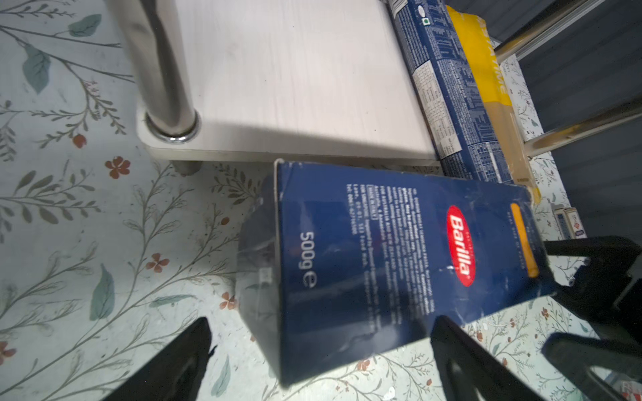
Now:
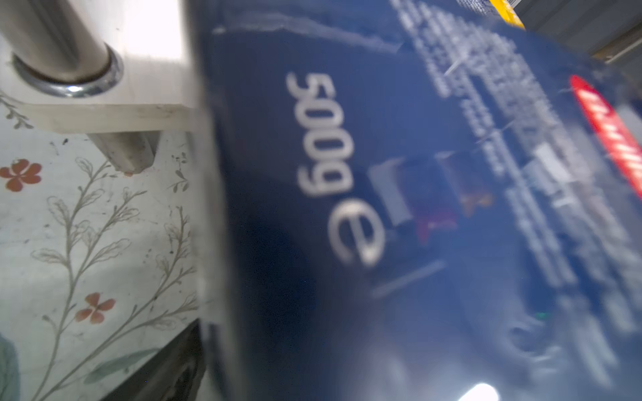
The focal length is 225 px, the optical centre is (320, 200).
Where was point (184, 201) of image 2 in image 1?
[218, 200]
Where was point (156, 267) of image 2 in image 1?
[195, 243]
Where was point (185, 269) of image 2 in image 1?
[213, 247]
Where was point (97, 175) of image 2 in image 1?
[163, 173]
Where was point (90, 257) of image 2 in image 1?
[156, 229]
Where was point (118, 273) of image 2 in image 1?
[172, 243]
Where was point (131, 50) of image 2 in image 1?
[206, 114]
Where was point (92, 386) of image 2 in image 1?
[153, 309]
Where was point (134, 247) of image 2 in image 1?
[183, 227]
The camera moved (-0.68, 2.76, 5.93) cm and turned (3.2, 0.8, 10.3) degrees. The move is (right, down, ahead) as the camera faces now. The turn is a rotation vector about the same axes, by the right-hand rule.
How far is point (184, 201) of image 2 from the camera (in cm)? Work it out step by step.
Same point in image 1: (218, 200)
Lens distortion: small
Corrected for the turn = (218, 200) rotated by (-3.2, -0.8, -10.3) degrees = (217, 231)
Shift in x = 217 - 184 = 33 px
Pixels from centre = 217 - 320 = -103 px
Depth = (focal length × move right - pixels from centre × move ahead) / shift = (225 × (-0.68) - (-103) × 5.93) / 33 = (-153 - (-610.79)) / 33 = 457.79 / 33 = 13.9 cm
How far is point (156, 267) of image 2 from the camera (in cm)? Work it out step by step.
Same point in image 1: (195, 243)
Lens distortion: small
Corrected for the turn = (195, 243) rotated by (-3.2, -0.8, -10.3) degrees = (200, 279)
Shift in x = 200 - 156 = 44 px
Pixels from centre = 200 - 320 = -120 px
Depth = (focal length × move right - pixels from centre × move ahead) / shift = (225 × (-0.68) - (-120) × 5.93) / 44 = (-153 - (-711.6)) / 44 = 558.6 / 44 = 12.7 cm
